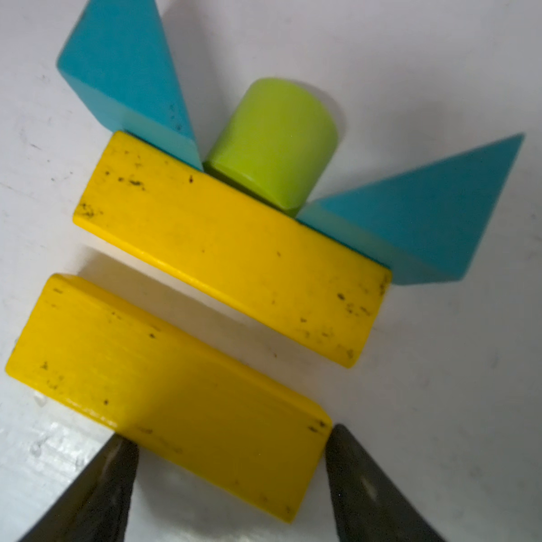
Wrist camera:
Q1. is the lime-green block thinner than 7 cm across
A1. Yep.

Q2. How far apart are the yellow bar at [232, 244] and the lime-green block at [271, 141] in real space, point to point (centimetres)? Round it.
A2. 3

